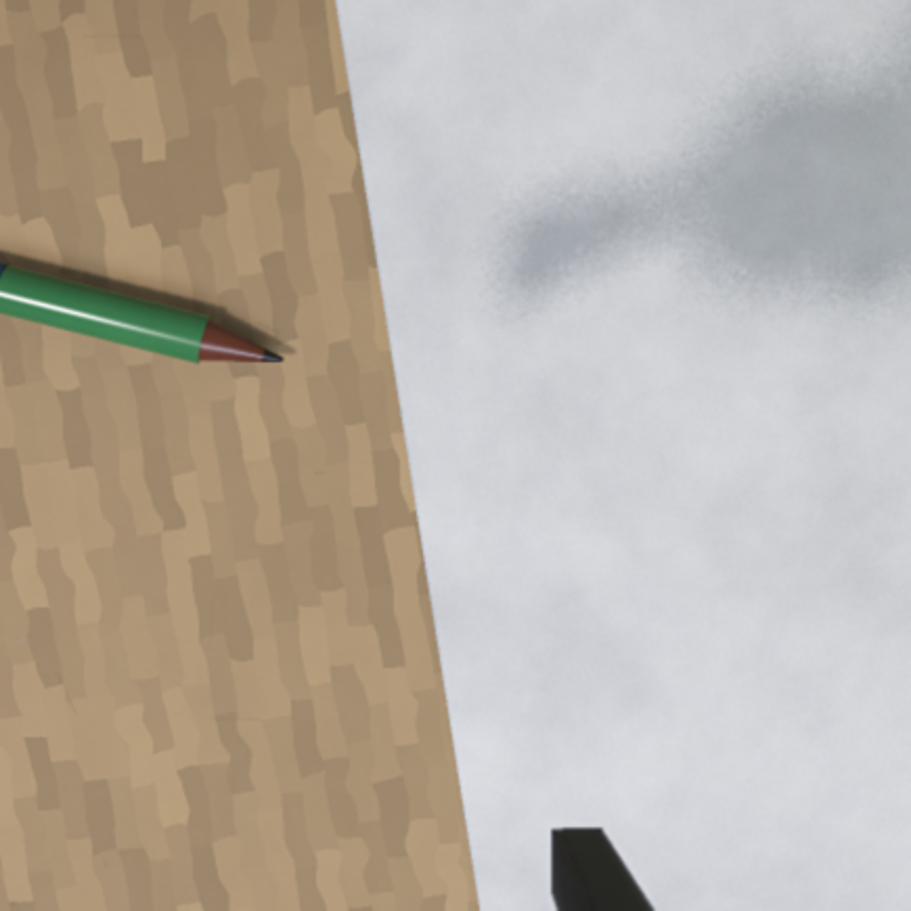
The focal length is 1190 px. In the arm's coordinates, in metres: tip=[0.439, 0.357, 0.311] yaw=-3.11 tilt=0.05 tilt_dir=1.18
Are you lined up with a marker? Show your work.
Marker: at (107, 315)
Going straight down, the gripper lands at: (317, 493)
Error right in the image ≈ -0.071 m
Error up in the image ≈ 0.067 m
Image right, in the arm's axes = (cos(yaw), sin(yaw)) = (cos(-3.11), sin(-3.11)) = (-1.000, -0.032)
Image up, in the arm's axes = (-sin(yaw), cos(yaw)) = (0.032, -1.000)
Move = error right × image right + error up × image up = -0.071 × (-1.000, -0.032) + 0.067 × (0.032, -1.000) = (0.073, -0.065) m
Goal = tip + move = (0.439, 0.357) + (0.073, -0.065) = (0.512, 0.292) m
Length of the move = √(0.073² + (-0.065)²) = 0.098 m
Lined up (within 0.02 m)? 0.098 ≥ 0.02, so no
